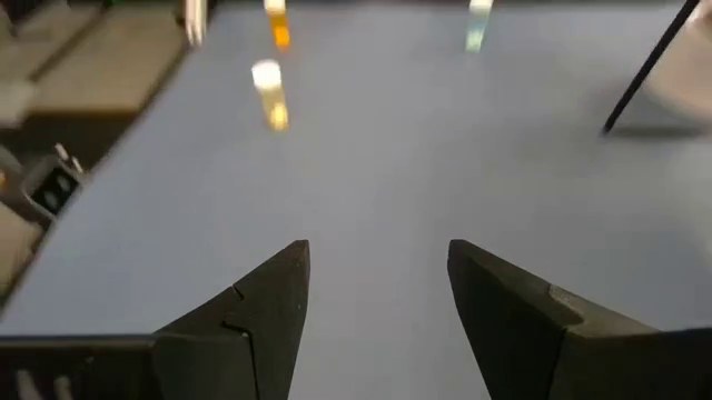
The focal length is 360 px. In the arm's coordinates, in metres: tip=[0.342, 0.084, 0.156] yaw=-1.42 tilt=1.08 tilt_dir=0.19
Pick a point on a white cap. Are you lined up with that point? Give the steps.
White cap: at (265, 70)
Going straight down, the gripper lands at: (388, 391)
Offset right in the image ≈ -0.107 m
Offset up in the image ≈ 0.271 m
Image right, in the arm's axes = (cos(yaw), sin(yaw)) = (cos(-1.42), sin(-1.42)) = (0.150, -0.989)
Image up, in the arm's axes = (-sin(yaw), cos(yaw)) = (0.989, 0.150)
Move = offset right · image right + offset up · image up = -0.107 · (0.150, -0.989) + 0.271 · (0.989, 0.150) = (0.252, 0.146) m
Target = tip + move = (0.342, 0.084) + (0.252, 0.146) = (0.594, 0.230) m
Length of the move = √(0.252² + 0.146²) = 0.291 m
Lined up (within 0.02 m)? 0.291 ≥ 0.02, so no
